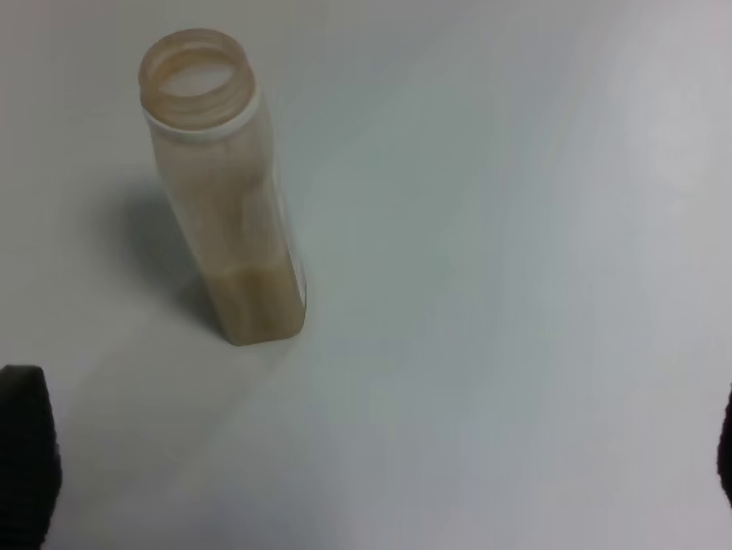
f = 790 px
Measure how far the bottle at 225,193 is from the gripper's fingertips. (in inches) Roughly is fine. around 7 inches
